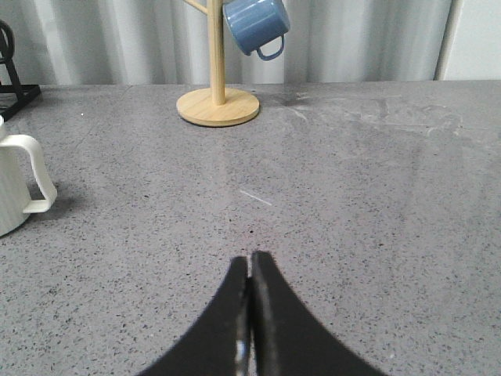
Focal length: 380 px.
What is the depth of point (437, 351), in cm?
25.3
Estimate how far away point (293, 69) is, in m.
0.715
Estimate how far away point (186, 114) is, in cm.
55.5
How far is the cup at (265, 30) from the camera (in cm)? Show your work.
True span ~ 7.8 cm
Endpoints: (230, 30), (288, 30)
Apparent span = 288 - 230 = 58 px
Distance from the camera = focal length * true span / apparent span = 380 * 7.8 / 58 = 51.1 cm
